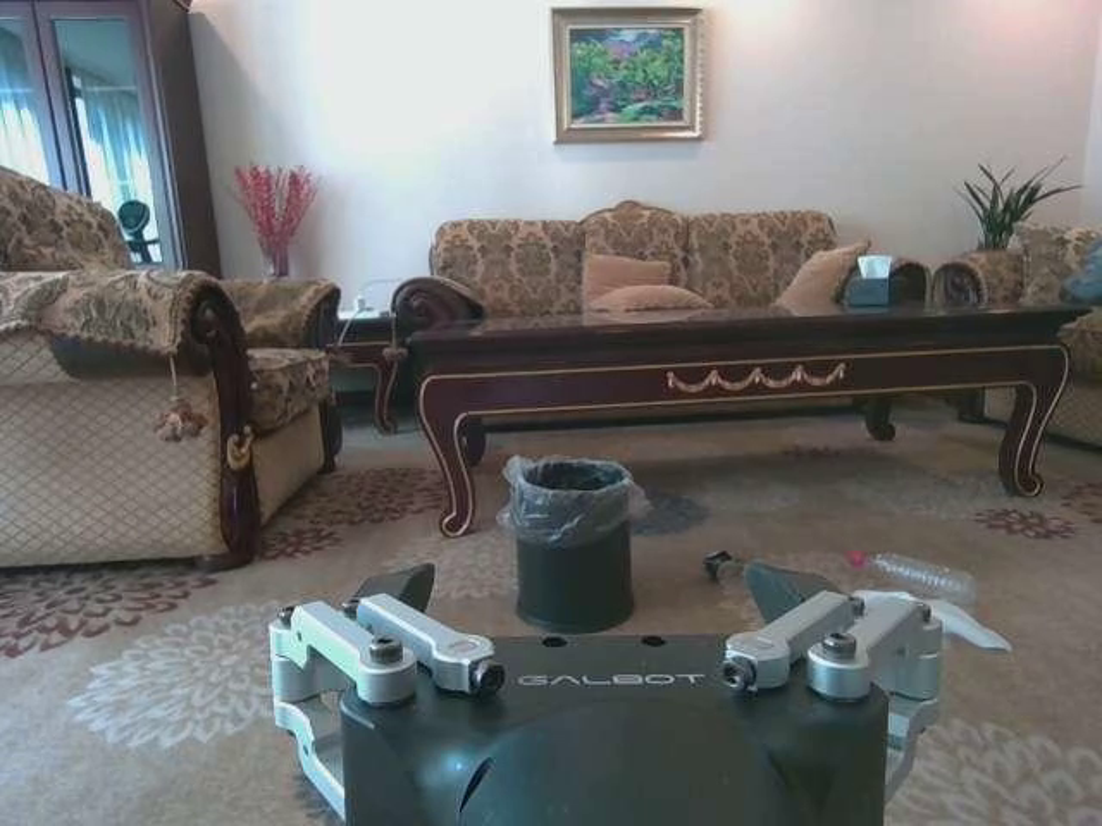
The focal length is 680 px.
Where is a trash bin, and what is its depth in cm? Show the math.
Position in the image: (569, 515)
Endpoints: (517, 544), (629, 544)
Size in pixels = 629 − 517 = 112 px
Real size ≈ 20.2 cm
Distance = focal length × real size ÷ size in pixels = 680 × 20.2 ÷ 112 = 122.6 cm
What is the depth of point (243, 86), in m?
3.438
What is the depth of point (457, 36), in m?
3.466
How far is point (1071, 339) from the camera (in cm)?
209.8
